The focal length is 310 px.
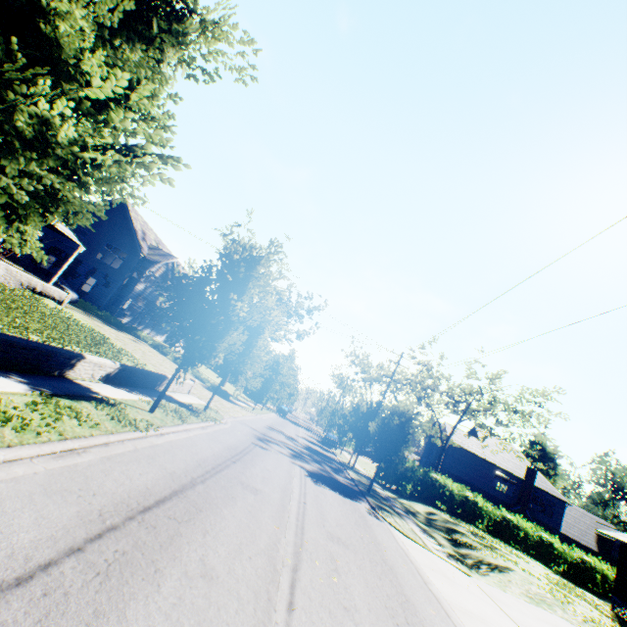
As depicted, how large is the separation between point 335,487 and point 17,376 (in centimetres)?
1389

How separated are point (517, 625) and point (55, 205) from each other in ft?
51.3

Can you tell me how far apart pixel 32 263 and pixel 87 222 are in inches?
1455

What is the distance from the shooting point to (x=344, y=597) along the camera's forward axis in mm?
5766

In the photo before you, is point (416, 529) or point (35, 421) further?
point (416, 529)

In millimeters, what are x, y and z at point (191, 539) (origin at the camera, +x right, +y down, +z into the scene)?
(-1953, 3616, 5020)

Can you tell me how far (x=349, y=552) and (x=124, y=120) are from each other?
1003cm

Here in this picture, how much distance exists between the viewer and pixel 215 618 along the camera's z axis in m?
3.71

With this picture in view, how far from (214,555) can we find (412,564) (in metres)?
8.07

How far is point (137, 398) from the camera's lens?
11680mm

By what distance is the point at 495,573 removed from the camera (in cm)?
1477

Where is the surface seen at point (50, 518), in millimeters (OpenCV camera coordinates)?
(-3268, 2550, 3895)

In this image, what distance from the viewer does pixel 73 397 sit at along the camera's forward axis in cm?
816

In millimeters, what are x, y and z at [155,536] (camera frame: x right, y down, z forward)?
(-2330, 3283, 4617)

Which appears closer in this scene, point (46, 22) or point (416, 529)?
point (46, 22)

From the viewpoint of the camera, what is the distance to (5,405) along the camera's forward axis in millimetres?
5770

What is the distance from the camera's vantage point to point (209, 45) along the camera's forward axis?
14.4ft

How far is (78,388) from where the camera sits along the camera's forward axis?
9.11m

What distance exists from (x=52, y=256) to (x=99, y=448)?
34.4 meters

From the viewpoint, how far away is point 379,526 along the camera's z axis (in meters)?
12.6

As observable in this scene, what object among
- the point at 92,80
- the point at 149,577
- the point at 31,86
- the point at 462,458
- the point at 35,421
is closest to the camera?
the point at 31,86

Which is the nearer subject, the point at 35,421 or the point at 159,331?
the point at 35,421

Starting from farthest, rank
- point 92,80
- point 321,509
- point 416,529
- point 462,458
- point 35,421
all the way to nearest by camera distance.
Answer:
1. point 462,458
2. point 416,529
3. point 321,509
4. point 35,421
5. point 92,80
